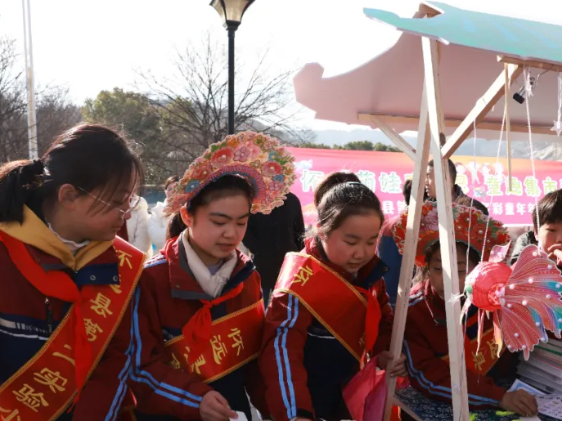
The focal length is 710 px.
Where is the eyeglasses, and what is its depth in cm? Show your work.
Position in the image: (113, 207)
Edge pixels: (77, 187), (137, 206)
Size in pixels = sqrt((137 - 77)**2 + (206 - 187)**2) = 63 px
Actual size ~ 13.2 cm
Distance from the camera = focal length * actual size / size in pixels = 710 * 13.2 / 63 = 148.8 cm
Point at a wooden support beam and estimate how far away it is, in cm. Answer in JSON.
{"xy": [447, 253], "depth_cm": 165.4}
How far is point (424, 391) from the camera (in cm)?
197.1
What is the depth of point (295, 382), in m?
1.592
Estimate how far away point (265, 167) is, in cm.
177.5
